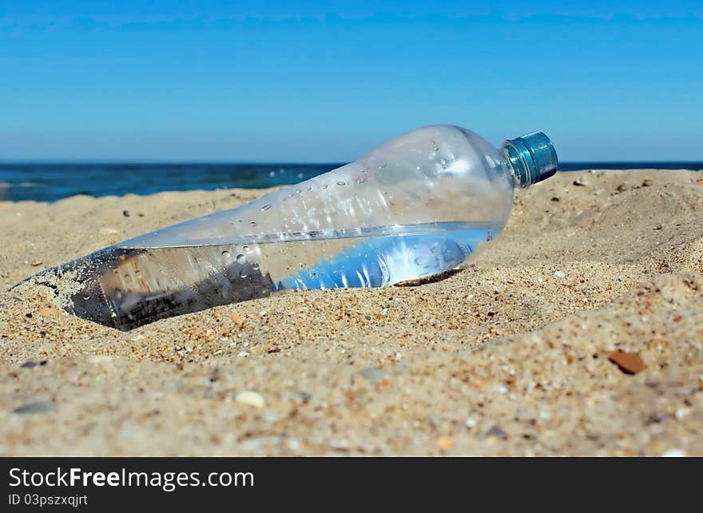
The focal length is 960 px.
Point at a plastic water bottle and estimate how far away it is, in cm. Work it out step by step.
Position in the image: (318, 232)
Edges: (66, 304), (554, 165)
Span in pixels = √((554 − 66)² + (304 − 165)²) = 507 px
Actual span ≈ 26.8 cm
Distance = focal length × actual span ÷ span in pixels = 960 × 26.8 ÷ 507 = 50.7 cm
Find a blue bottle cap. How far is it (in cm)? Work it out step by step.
Position in the image: (531, 157)
Edges: (515, 138), (548, 177)
Span in pixels = √((548 − 515)² + (177 − 138)²) = 51 px
Actual span ≈ 3.0 cm
Distance = focal length × actual span ÷ span in pixels = 960 × 3.0 ÷ 51 = 56.5 cm
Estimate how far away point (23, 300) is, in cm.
47.8
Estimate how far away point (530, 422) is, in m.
0.33
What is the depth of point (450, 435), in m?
0.32
